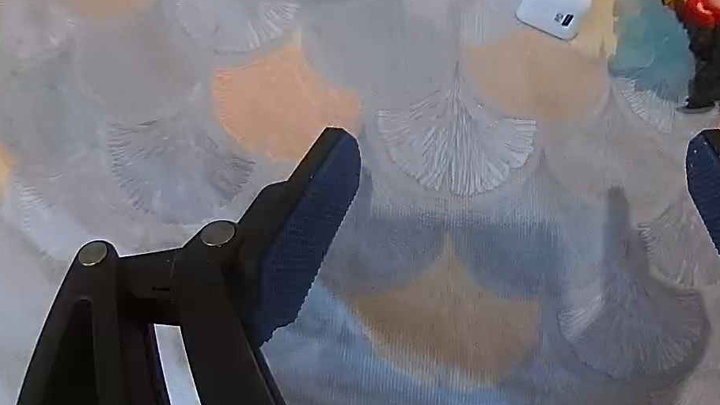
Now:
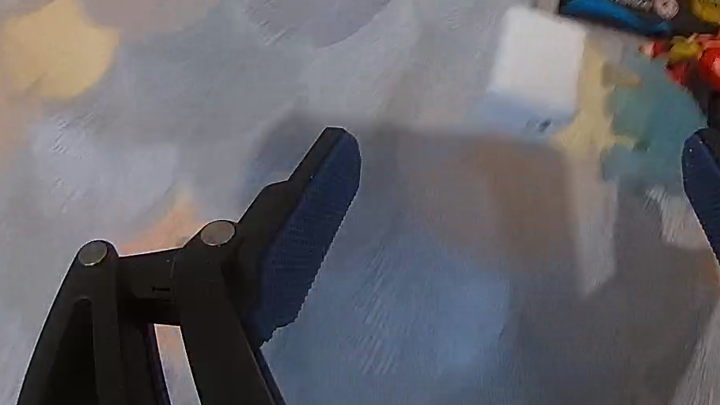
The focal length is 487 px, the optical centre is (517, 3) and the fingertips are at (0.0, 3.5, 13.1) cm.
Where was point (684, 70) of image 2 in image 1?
[674, 7]
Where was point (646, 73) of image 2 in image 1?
[645, 4]
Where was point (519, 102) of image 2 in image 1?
out of view
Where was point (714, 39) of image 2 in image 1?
out of view
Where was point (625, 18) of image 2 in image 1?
out of view
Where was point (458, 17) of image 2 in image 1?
out of view
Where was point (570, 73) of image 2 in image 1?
out of view
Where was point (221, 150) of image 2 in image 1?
[332, 9]
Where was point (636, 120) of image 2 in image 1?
[637, 31]
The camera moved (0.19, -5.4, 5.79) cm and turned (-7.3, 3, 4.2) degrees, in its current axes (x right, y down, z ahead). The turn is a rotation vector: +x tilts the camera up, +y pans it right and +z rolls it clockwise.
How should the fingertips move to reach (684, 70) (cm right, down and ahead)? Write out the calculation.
In image 1: (674, 7)
Lens distortion: small
Without the rotation = (674, 7) rotated by (7.3, -3, -4.2) degrees = (645, -65)
Parallax in y = -65 - 70 = -135 px
Pixels from centre = -65 - 3 = -68 px
Depth = (focal length · move down - pixels from centre · move ahead) / parallax = (487 · (-5.4) - (-68) · 5.79) / (-135) = (-2629.8 - (-393.72)) / (-135) = -2236.08 / (-135) = 16.6 cm
Right of the camera ≈ 6.0 cm
Down from the camera ≈ 2.4 cm
Offset = (right, down, depth) - fingertips = (6.0, 2.4, 16.6) - (0.0, 3.5, 13.1) = (6.0, -1.1, 3.5) cm
Would the fingertips close on that exact spot? no
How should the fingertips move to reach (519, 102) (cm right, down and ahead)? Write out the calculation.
In image 1: out of view, so can't triangulate
Depth ≈ 12.8 cm
Right of the camera = (x - centre x) · depth / focal length = (519 - 517) · 12.8 / 487 = 0.1 cm
Down from the camera = (y - centre y) · depth / focal length = (102 - 3) · 12.8 / 487 = 2.6 cm
Offset = (right, down, depth) - fingertips = (0.1, 2.6, 12.8) - (0.0, 3.5, 13.1) = (0.1, -0.9, -0.3) cm
Would the fingertips close on that exact spot? yes
